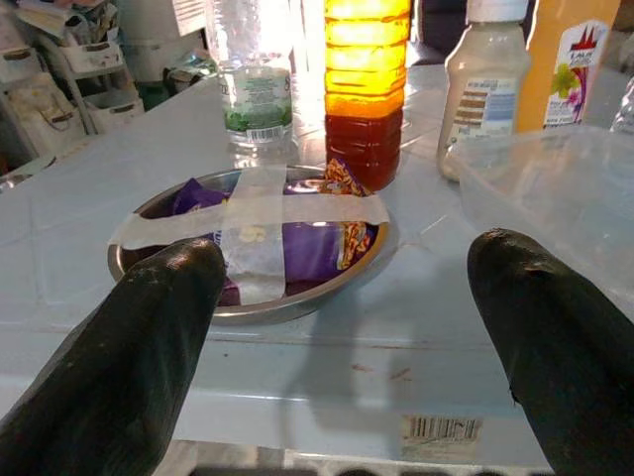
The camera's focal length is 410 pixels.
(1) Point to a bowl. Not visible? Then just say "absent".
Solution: (271, 311)
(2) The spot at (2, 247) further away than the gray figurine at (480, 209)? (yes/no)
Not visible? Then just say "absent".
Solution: absent
